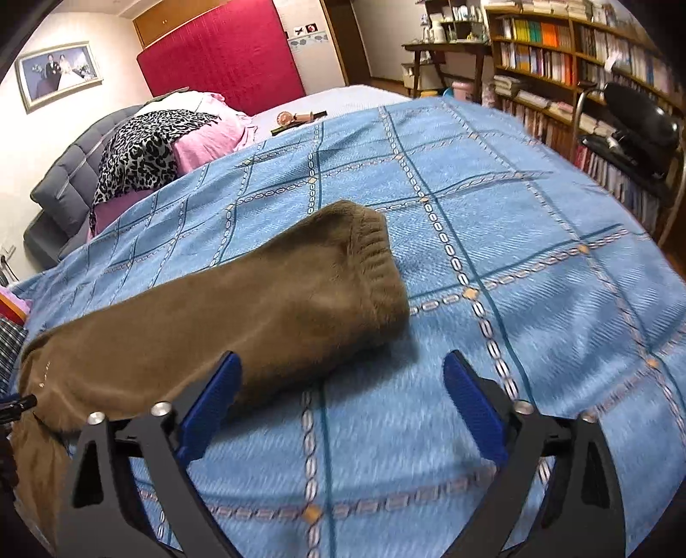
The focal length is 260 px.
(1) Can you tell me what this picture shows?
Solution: A two-fingered gripper is held over a brown garment sleeve on a blue patterned bedspread, in a room with clothes piled up, a framed picture on the wall and shelves full of books.
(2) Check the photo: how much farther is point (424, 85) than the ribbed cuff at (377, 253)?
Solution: about 217 centimeters
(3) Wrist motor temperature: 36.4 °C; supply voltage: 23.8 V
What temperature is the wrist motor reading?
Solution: 36.4 °C
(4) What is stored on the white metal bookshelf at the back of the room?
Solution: Books, but the bookshelf is brown wood.
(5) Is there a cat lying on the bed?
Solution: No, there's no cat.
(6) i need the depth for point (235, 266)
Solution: about 27 centimeters
